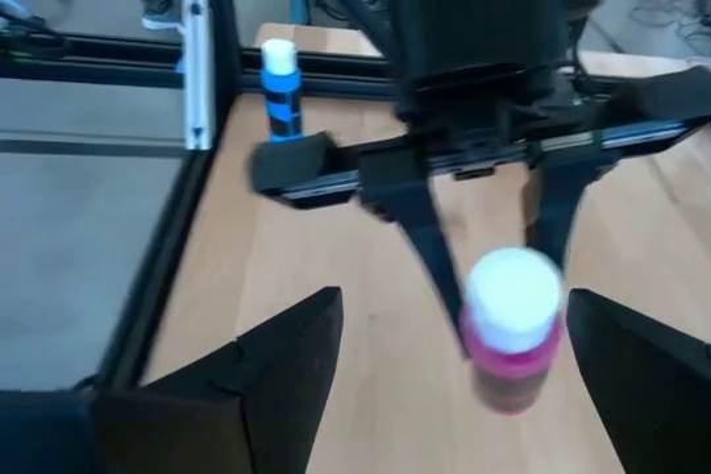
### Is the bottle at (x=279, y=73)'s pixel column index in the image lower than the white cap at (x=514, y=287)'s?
yes

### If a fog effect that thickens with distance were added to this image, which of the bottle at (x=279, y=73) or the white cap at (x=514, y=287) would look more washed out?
the bottle

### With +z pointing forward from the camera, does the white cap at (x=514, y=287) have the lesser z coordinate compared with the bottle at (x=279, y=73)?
yes

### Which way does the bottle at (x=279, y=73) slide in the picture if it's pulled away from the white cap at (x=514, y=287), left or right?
left

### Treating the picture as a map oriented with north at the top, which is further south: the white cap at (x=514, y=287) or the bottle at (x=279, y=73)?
the white cap

